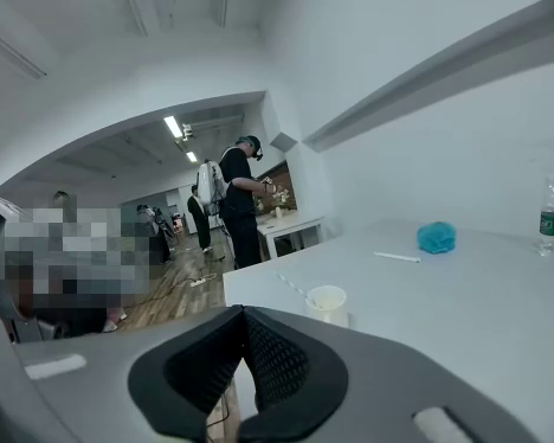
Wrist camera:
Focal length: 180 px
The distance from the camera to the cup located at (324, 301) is 0.37 m.
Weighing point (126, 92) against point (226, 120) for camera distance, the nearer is point (126, 92).
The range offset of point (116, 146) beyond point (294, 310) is 2.78 m.
